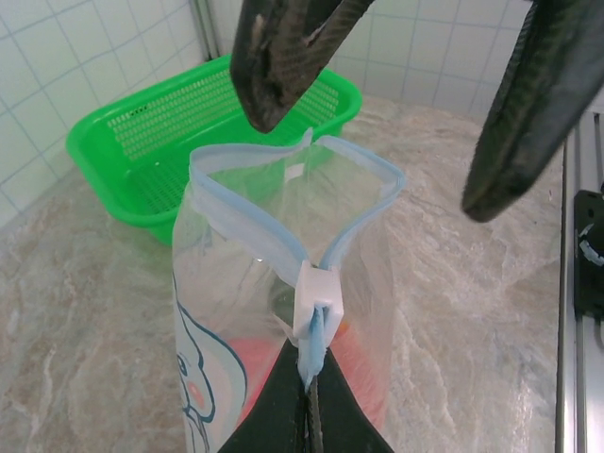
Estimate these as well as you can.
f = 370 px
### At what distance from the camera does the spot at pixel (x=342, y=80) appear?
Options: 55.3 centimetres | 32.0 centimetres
55.3 centimetres

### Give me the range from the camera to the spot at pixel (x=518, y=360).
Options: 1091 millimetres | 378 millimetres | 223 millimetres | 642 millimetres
378 millimetres

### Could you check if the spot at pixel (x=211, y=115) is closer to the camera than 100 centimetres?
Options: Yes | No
Yes

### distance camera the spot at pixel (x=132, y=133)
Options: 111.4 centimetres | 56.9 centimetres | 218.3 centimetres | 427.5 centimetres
56.9 centimetres

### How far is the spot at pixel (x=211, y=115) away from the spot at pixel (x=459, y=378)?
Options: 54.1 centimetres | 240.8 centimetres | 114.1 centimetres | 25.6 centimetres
54.1 centimetres

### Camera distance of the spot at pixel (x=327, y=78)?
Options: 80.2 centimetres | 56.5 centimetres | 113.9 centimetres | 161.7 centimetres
56.5 centimetres

